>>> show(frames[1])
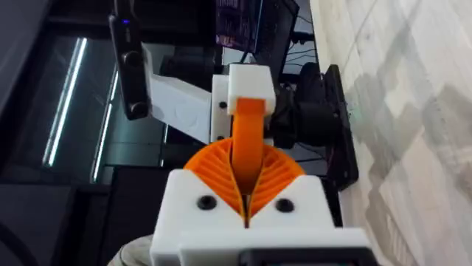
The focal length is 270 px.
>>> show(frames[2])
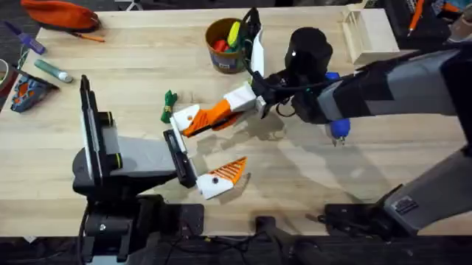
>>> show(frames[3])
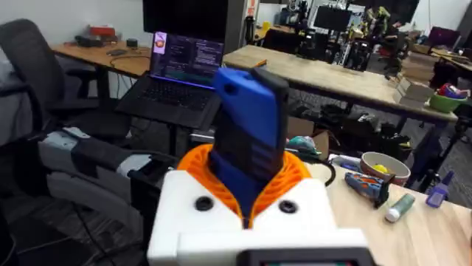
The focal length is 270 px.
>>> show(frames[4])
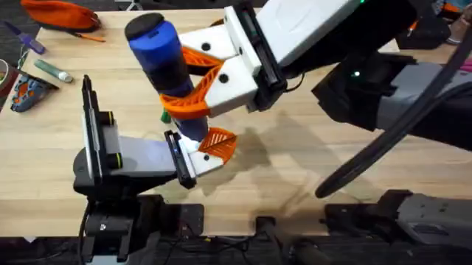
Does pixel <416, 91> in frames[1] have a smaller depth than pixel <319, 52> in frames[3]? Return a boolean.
true

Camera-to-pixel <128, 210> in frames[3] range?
roughly 0.4 m

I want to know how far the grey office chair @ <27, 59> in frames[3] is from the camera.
roughly 1.4 m

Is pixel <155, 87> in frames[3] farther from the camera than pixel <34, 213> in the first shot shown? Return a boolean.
false

